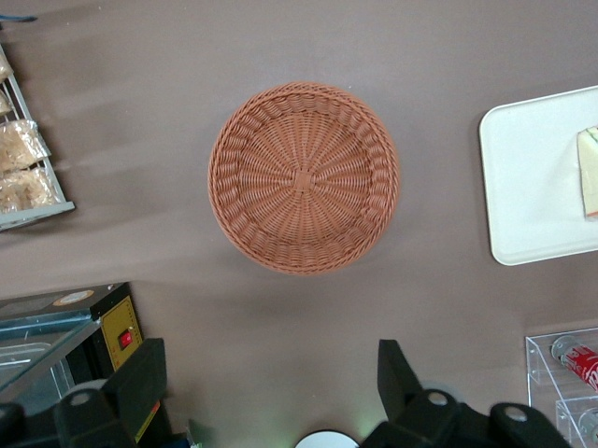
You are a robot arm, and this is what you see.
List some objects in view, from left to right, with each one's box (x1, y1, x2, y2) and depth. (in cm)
1. bread in plastic bag: [0, 119, 49, 172], 56.7 cm
2. bread in plastic bag: [0, 167, 60, 213], 57.4 cm
3. gray metal rack: [0, 75, 75, 231], 56.2 cm
4. black and yellow machine: [0, 283, 171, 447], 48.1 cm
5. white round object: [53, 290, 94, 306], 61.3 cm
6. brown wicker basket: [208, 82, 400, 274], 59.5 cm
7. white rectangular tray: [479, 86, 598, 265], 60.3 cm
8. clear acrylic organizer: [526, 329, 598, 448], 67.3 cm

